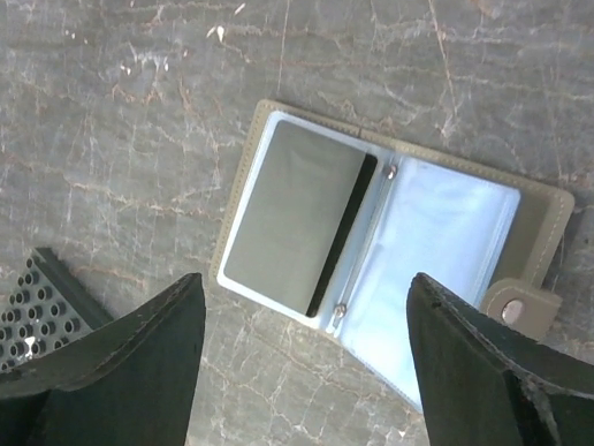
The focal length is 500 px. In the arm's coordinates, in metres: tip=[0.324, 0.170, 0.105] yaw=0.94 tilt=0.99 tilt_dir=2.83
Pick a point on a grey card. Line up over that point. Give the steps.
Grey card: at (291, 216)
Going straight down, the gripper lands at: (386, 268)
Gap right in the image ≈ -0.048 m
Gap up in the image ≈ 0.025 m
Image right, in the arm's axes = (cos(yaw), sin(yaw)) = (cos(0.94), sin(0.94)) = (0.590, 0.808)
Image up, in the arm's axes = (-sin(yaw), cos(yaw)) = (-0.808, 0.590)
Move = gap right × image right + gap up × image up = -0.048 × (0.590, 0.808) + 0.025 × (-0.808, 0.590) = (-0.049, -0.024) m
Goal = tip + move = (0.324, 0.170) + (-0.049, -0.024) = (0.275, 0.146) m
Distance to move = √((-0.049)² + (-0.024)²) = 0.055 m
Lined up to begin with (within 0.02 m)? 0.055 ≥ 0.02, so no
